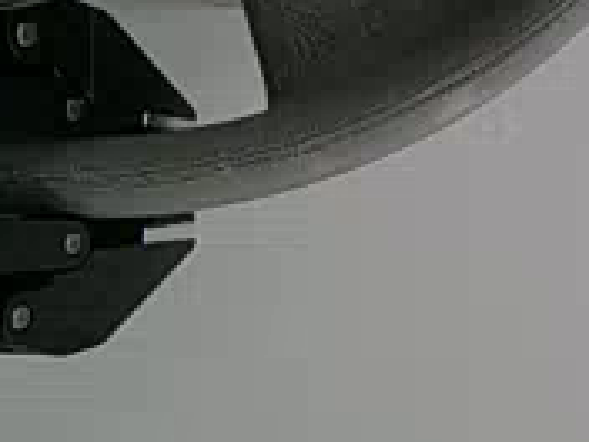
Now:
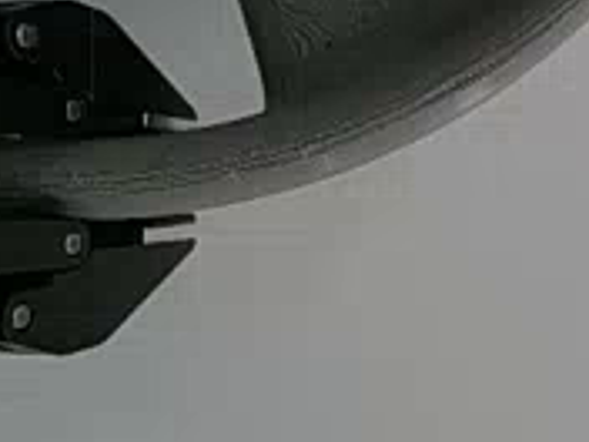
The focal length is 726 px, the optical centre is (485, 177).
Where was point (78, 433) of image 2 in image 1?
[175, 386]
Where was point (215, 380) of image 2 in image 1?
[263, 356]
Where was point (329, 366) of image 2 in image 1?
[337, 352]
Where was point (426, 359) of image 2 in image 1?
[402, 350]
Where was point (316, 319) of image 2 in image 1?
[329, 320]
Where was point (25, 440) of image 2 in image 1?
[142, 388]
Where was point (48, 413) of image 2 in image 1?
[157, 372]
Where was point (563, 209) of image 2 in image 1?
[502, 252]
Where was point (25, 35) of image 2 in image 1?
on the gripper
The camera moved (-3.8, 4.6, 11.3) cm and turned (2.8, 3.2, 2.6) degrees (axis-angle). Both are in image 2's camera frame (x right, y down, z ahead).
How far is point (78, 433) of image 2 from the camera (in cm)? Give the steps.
Same point in image 1: (175, 386)
Lens distortion: small
With the camera's turn undone = (175, 386) rotated by (-2.8, -3.2, -2.6) degrees = (131, 446)
Parallax in x = 131 - 78 = 53 px
Pixels from centre = 131 - 485 = -354 px
Depth = (focal length * move right - pixels from centre * move ahead) / parallax = (726 * (-3.8) - (-354) * 11.3) / 53 = (-2758.8 - (-4000.2)) / 53 = 1241.4 / 53 = 23.4 cm
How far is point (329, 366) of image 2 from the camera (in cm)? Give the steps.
Same point in image 1: (337, 352)
Lens distortion: small
With the camera's turn undone = (337, 352) rotated by (-2.8, -3.2, -2.6) degrees = (301, 400)
Parallax in y = 400 - 366 = 34 px
Pixels from centre = 400 - 177 = 223 px
Depth = (focal length * move down - pixels from centre * move ahead) / parallax = (726 * 4.6 - 223 * 11.3) / 34 = (3339.6 - 2519.9) / 34 = 819.7 / 34 = 24.1 cm
